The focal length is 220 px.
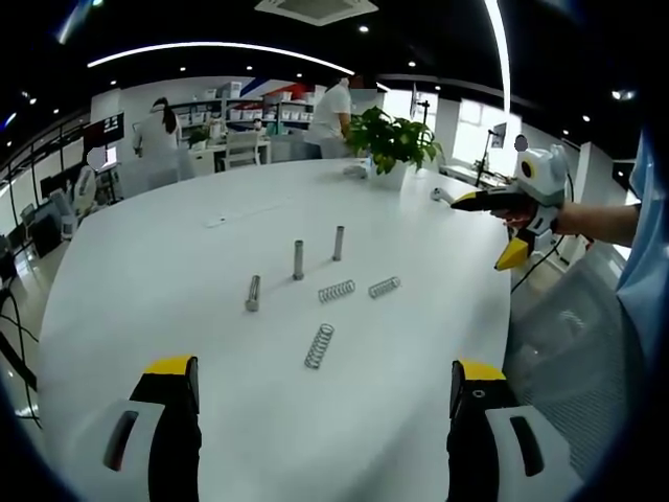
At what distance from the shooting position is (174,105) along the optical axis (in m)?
3.178

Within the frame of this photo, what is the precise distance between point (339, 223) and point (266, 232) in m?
0.166

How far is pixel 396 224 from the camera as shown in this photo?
20.72 inches

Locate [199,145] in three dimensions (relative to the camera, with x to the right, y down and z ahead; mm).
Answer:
(-1993, -1743, 2624)

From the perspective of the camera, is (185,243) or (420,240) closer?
(185,243)

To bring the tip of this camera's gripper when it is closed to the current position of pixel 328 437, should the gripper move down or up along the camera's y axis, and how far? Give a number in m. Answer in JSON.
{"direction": "down", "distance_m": 0.089}

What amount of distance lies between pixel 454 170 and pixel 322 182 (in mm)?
3092

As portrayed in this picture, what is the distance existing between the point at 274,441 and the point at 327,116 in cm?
173.7

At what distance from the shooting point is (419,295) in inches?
12.02

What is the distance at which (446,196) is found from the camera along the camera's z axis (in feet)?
2.479

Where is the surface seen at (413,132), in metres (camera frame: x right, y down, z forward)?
(0.306, -0.463, 0.665)

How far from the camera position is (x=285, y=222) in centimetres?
47.4

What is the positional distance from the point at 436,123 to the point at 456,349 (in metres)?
6.031

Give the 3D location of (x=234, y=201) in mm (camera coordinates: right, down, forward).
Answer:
(-272, -168, 578)

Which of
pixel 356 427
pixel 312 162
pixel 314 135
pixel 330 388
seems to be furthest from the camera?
pixel 314 135

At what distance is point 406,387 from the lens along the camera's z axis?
7.21 inches

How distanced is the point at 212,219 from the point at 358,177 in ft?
2.319

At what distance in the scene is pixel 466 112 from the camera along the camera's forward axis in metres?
3.745

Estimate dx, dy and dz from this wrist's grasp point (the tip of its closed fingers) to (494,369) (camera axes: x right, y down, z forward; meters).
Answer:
(0.079, -0.004, -0.039)

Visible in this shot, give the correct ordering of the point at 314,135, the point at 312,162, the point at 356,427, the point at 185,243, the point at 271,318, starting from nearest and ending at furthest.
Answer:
the point at 356,427 < the point at 271,318 < the point at 185,243 < the point at 312,162 < the point at 314,135

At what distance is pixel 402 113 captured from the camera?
463.6 centimetres

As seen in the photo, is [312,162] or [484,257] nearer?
[484,257]

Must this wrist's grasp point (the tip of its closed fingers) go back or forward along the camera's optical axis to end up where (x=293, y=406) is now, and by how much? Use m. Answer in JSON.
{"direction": "forward", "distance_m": 0.046}

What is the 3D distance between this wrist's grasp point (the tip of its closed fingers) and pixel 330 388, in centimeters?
9.0

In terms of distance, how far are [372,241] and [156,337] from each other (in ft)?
1.324

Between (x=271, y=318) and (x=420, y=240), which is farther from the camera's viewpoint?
(x=420, y=240)

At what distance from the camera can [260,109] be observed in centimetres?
462.6
